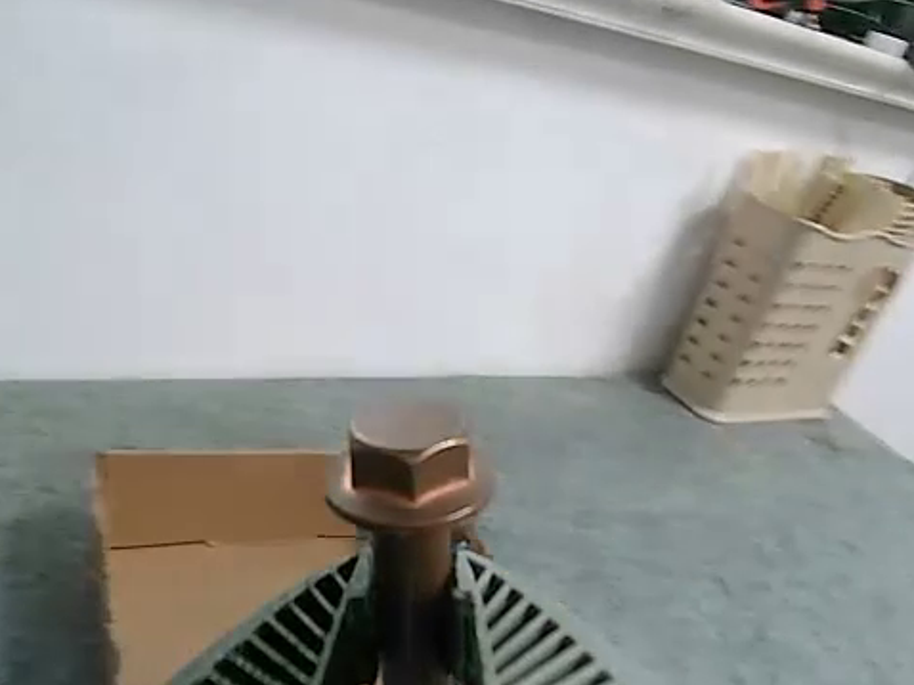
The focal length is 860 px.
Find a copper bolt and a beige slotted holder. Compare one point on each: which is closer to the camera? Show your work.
Copper bolt: pixel (412, 477), depth ≈ 10.8 cm
Beige slotted holder: pixel (790, 284), depth ≈ 63.5 cm
Compare the depths: 10.8 < 63.5
Closer: copper bolt
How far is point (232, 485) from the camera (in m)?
0.384
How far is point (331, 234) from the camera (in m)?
0.518
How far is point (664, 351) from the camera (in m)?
0.712
